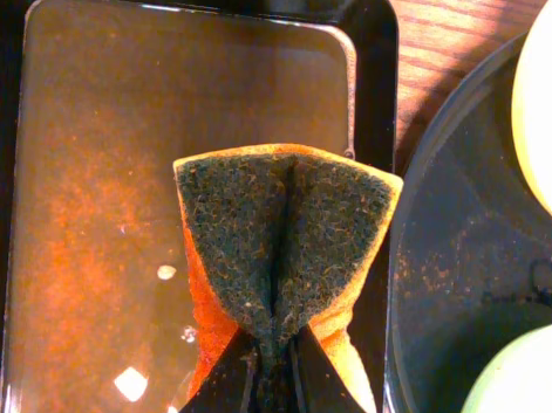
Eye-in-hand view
From the camera's point of view, is the spot at pixel (328, 367) or the spot at pixel (198, 66) farther away?
(A) the spot at pixel (328, 367) (B) the spot at pixel (198, 66)
(B)

For this image, determine the depth of the spot at pixel (89, 142).
(A) 19.3 cm (B) 9.6 cm (C) 39.0 cm (D) 4.7 cm
(A)

Where along the depth axis is the spot at pixel (172, 152), counting from the camera?
(A) 20.1 cm (B) 9.1 cm
(A)

Camera distance of the spot at pixel (183, 128)?
(A) 4.5 cm (B) 2.1 cm (C) 20.2 cm (D) 9.5 cm
(C)

Where along the depth axis is the spot at pixel (438, 191), counting from the camera?
(A) 22.7 cm (B) 11.2 cm (C) 5.5 cm
(A)

How far into the scene is the spot at pixel (258, 239), counting from the camera?
(A) 14.9 cm (B) 8.6 cm (C) 5.0 cm
(B)

